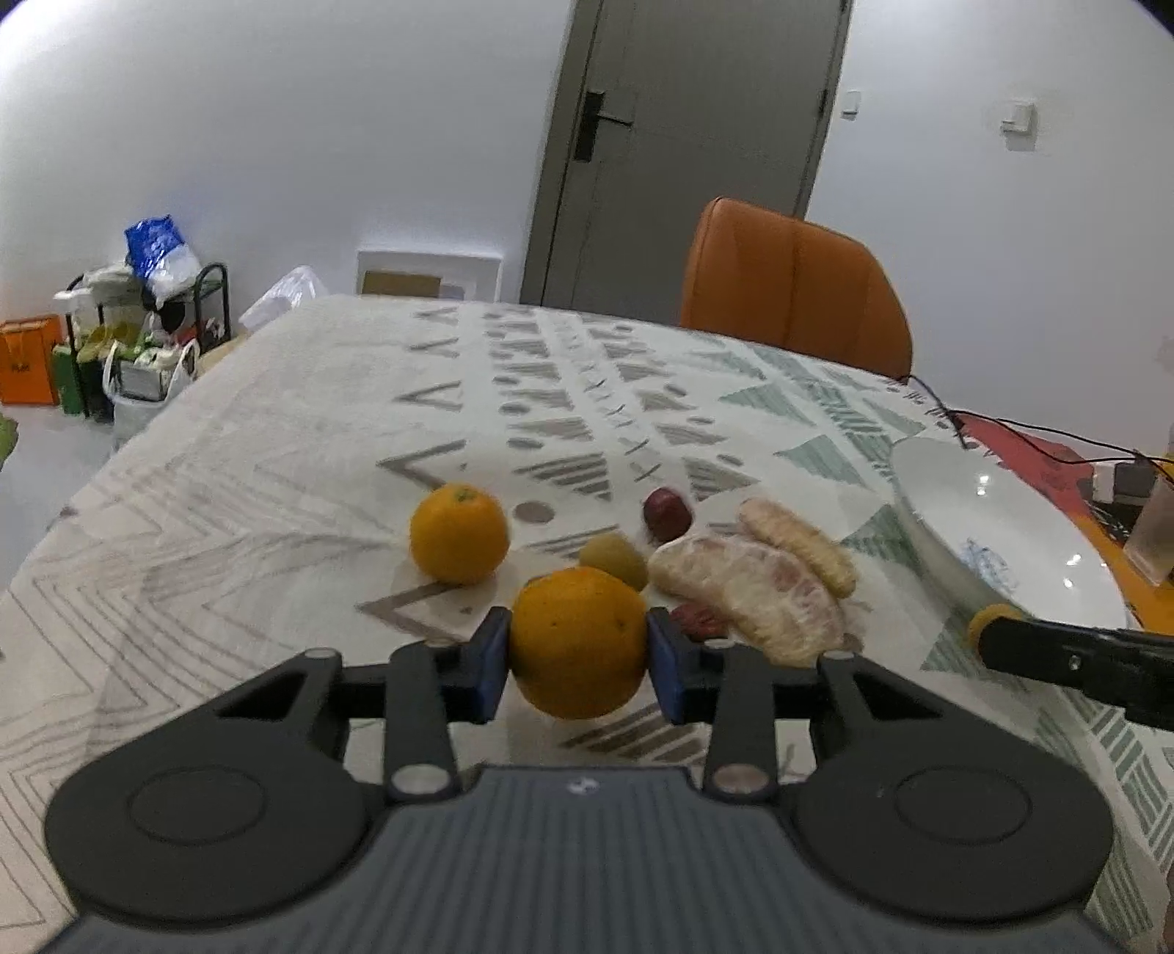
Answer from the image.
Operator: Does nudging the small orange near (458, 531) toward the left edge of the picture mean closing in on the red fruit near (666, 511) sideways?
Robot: no
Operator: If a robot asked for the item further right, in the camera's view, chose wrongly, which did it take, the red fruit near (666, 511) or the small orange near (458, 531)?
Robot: the small orange
